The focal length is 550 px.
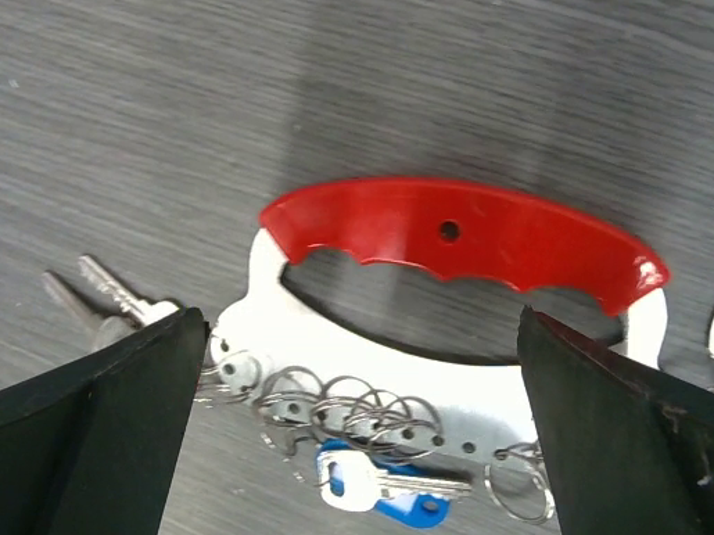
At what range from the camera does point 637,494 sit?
0.085 m

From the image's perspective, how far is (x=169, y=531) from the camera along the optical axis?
22.7cm

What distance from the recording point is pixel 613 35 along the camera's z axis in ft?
0.434

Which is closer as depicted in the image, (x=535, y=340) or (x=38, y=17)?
(x=535, y=340)

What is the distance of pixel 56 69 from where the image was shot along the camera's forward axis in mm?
178

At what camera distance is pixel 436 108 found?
14.9cm

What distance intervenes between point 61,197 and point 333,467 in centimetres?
13.5

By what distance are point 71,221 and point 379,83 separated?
121 millimetres

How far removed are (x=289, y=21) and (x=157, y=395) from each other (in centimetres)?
10.6

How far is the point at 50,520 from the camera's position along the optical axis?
0.080 m

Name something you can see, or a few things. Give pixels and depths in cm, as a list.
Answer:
- white holder [347,347]: 17.7 cm
- red grip [458,233]: 15.6 cm
- blue tag [395,492]: 18.9 cm

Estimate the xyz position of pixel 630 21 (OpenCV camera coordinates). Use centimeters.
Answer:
(6.7, -6.1, 13.0)

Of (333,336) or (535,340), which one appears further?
(333,336)

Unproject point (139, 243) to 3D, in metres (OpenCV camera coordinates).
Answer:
(-0.075, -0.008, 0.189)

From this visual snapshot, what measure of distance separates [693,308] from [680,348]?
0.012 m

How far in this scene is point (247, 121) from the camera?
0.542ft

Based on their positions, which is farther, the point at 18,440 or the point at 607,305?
the point at 607,305

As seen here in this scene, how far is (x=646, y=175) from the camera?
139 mm
